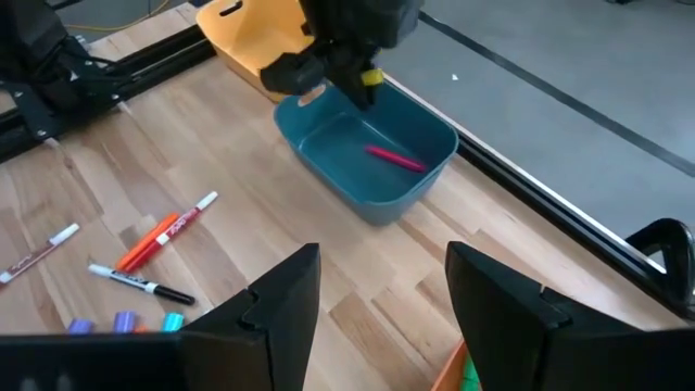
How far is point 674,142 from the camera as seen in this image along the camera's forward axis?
1.658 meters

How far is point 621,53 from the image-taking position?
78.94 inches

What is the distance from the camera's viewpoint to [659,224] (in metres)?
0.407

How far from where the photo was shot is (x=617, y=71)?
1930mm

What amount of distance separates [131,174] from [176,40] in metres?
0.273

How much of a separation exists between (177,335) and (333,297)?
36.8cm

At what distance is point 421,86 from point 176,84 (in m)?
1.519

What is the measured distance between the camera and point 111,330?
0.375 m

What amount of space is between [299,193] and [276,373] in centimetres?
40.4

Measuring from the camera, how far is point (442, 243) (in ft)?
1.385

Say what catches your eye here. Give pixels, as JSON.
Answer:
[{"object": "green marker", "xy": [468, 374]}]

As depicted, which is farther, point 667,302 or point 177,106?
point 177,106

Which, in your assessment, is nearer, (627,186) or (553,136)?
(627,186)

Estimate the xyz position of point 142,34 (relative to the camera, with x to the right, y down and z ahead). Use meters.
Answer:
(-0.394, -0.303, 0.650)

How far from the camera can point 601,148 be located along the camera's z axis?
1651 mm

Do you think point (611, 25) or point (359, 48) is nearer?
point (359, 48)

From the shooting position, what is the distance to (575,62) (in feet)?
6.478

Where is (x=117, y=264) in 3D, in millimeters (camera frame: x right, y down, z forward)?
(-280, 80, 413)
